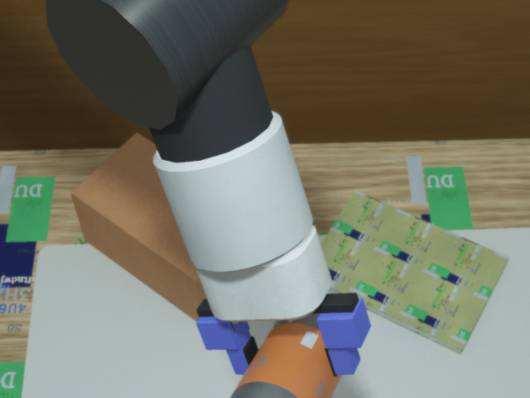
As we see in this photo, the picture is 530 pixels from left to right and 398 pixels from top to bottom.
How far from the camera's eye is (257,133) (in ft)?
1.638

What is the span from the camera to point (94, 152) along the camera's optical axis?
1.109m

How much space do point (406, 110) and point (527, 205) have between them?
1.081ft

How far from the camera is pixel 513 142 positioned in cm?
110.6

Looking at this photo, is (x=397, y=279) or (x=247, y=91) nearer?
(x=247, y=91)

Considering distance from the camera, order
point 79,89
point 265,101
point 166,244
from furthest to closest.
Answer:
1. point 79,89
2. point 166,244
3. point 265,101

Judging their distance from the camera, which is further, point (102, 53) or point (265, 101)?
point (265, 101)

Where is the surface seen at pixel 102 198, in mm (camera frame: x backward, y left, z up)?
(-963, 157, 0)

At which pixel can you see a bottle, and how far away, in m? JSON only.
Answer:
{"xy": [290, 364], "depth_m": 0.550}

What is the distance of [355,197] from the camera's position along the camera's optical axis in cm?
105.2

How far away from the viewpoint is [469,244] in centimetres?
101.6

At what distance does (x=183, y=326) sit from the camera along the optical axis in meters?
0.980

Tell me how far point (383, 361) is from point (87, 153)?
40.3 cm

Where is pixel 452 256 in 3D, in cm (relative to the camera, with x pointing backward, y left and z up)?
(-100.8, -18.9, -5.8)

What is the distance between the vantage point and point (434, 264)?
3.289 feet

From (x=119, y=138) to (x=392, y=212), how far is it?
492mm

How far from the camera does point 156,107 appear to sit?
47.5cm

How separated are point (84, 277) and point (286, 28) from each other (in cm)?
41.1
